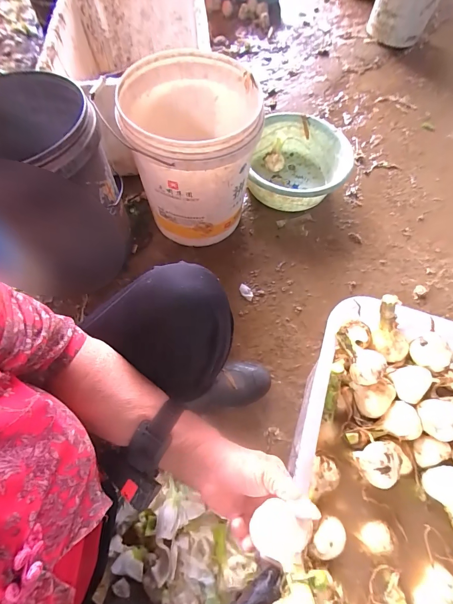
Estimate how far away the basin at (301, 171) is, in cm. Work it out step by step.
Edges: (251, 162), (353, 162)
Physical span ≈ 31.9 cm
Apparent span = 353 − 251 = 102 px
Focal length ≈ 320 px
Depth = focal length × physical span / apparent span = 320 × 31.9 / 102 = 100.1 cm
